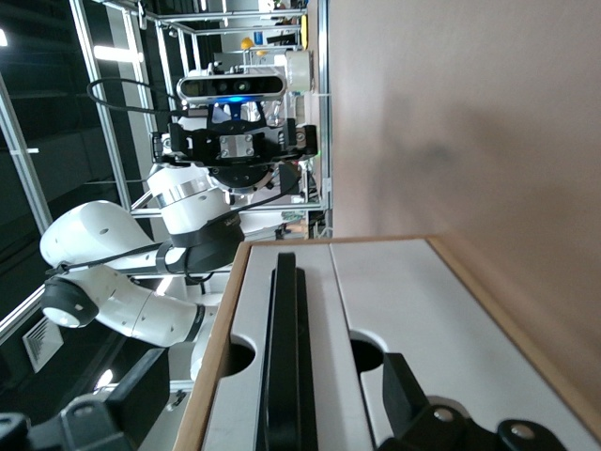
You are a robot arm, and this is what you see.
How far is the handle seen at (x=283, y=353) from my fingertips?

1.7 centimetres

